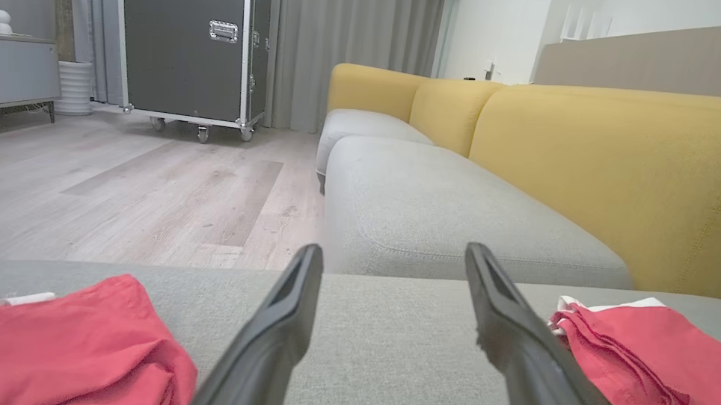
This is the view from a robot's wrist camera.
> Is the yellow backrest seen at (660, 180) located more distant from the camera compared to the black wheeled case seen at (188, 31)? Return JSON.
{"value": false}
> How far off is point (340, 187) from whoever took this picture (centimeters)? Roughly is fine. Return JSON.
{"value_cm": 93}
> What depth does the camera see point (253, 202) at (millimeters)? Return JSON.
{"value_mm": 1583}
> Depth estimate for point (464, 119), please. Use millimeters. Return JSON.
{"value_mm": 1681}
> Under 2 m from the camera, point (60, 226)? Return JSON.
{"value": true}
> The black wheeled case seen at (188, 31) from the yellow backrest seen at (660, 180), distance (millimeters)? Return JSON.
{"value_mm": 2413}
